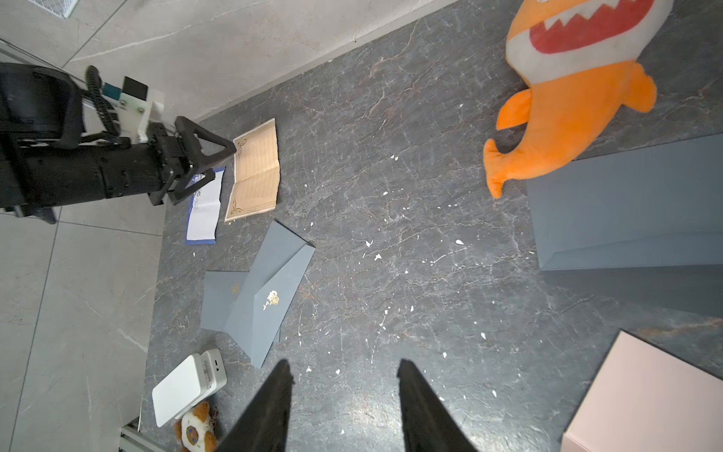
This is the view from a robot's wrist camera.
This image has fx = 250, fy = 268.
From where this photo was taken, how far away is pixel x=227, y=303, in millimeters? 504 mm.
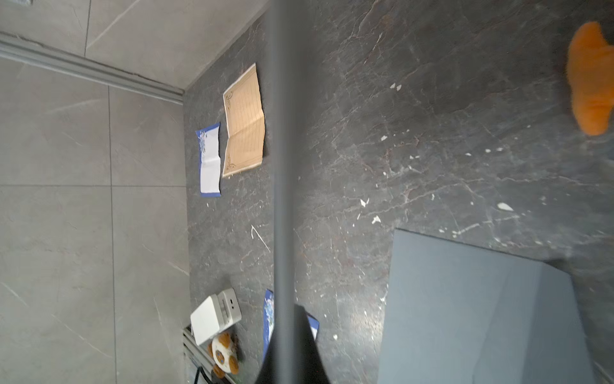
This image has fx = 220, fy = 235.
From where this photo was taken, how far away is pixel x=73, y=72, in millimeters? 545 mm.
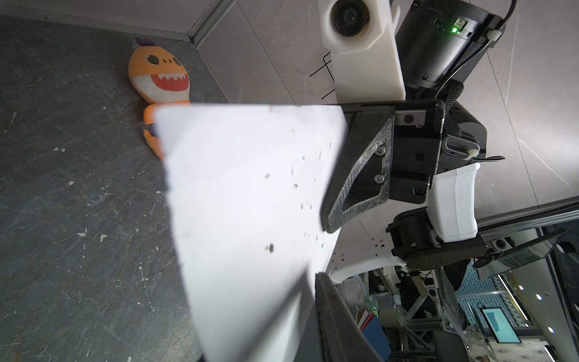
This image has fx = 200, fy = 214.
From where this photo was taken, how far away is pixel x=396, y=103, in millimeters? 143 mm.
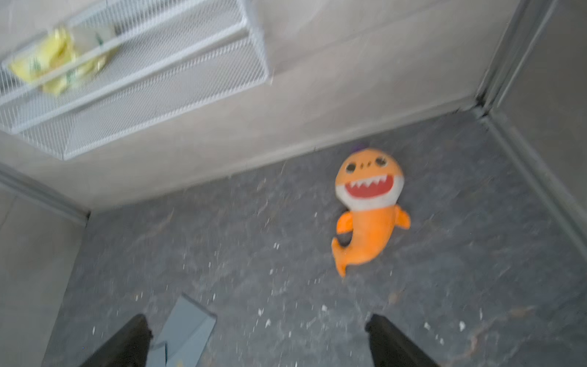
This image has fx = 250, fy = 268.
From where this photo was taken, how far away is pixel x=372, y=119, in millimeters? 632 mm.
